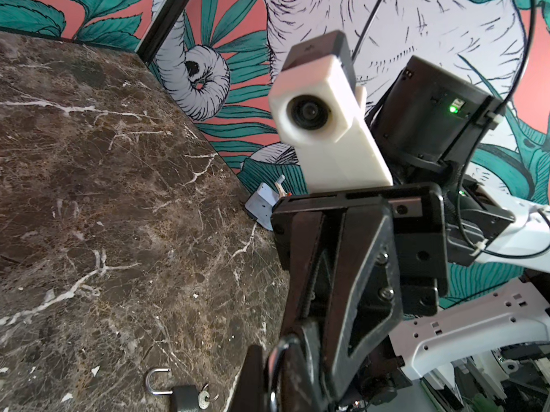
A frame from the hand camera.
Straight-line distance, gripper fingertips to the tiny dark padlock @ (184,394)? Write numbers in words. twenty-nine centimetres
